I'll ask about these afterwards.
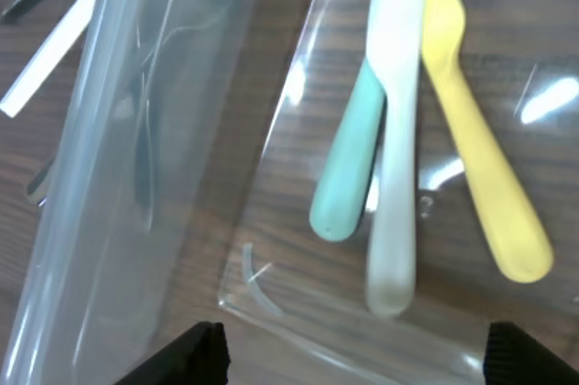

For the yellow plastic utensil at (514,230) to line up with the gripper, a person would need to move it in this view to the left.
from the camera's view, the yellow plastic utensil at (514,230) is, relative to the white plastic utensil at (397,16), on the right.
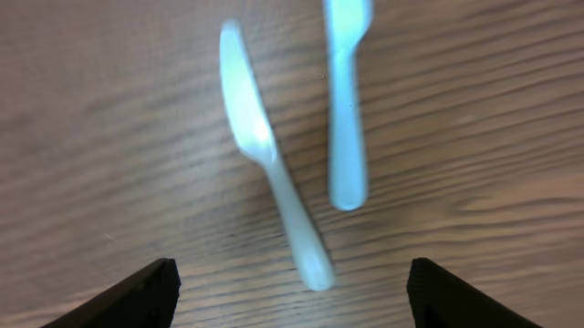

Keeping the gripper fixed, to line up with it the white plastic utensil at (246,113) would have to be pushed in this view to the right.
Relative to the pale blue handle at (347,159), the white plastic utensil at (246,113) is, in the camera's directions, 6 cm left, 3 cm up and 0 cm back.
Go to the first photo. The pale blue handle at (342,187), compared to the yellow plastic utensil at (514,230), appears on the left side in the image.
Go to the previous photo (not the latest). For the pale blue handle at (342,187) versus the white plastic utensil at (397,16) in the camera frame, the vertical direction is down.
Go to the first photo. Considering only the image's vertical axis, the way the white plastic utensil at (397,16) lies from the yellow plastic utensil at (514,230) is up.
